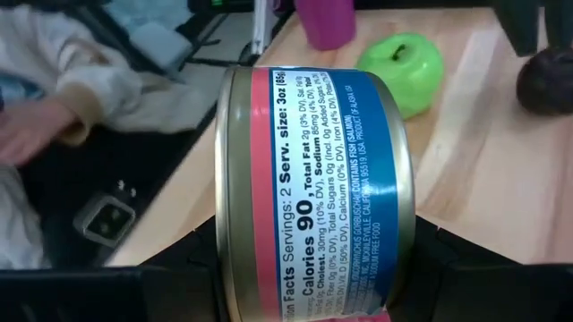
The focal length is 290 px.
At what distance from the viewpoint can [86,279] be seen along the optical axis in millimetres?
34

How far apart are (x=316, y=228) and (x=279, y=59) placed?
1.342 ft

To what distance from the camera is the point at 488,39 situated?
328 mm

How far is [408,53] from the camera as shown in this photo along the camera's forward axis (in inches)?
10.19

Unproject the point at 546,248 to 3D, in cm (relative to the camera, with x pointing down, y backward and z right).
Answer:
(6.4, -20.6, 18.6)

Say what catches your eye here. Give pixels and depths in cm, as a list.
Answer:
- can (313, 188): 6.6 cm

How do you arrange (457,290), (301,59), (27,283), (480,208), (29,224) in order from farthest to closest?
1. (29,224)
2. (301,59)
3. (480,208)
4. (457,290)
5. (27,283)

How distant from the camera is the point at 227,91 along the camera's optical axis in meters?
0.07

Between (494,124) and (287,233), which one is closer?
(287,233)

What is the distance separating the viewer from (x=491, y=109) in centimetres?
27.8

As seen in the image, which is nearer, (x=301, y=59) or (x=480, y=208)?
(x=480, y=208)

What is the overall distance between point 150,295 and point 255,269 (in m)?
0.03

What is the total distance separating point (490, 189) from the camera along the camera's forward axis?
9.45 inches

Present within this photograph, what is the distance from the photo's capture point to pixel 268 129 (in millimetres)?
68

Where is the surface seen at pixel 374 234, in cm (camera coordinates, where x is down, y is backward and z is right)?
(1.7, -6.6, 2.0)

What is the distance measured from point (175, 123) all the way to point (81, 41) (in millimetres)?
247

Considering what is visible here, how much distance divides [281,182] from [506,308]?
0.04 meters

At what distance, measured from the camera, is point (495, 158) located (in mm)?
252
